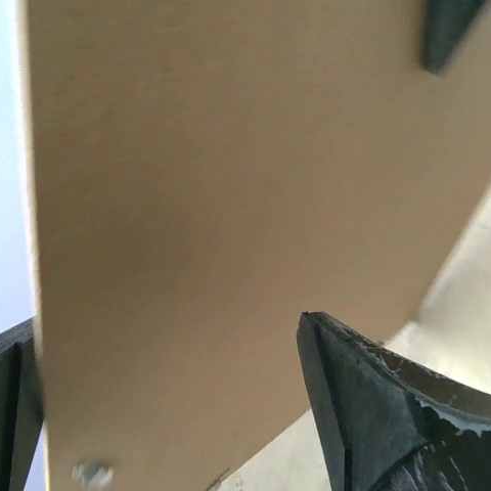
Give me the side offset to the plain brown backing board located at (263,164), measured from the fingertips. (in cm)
Right by 2.7cm.
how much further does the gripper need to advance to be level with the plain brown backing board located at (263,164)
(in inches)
1.4in.
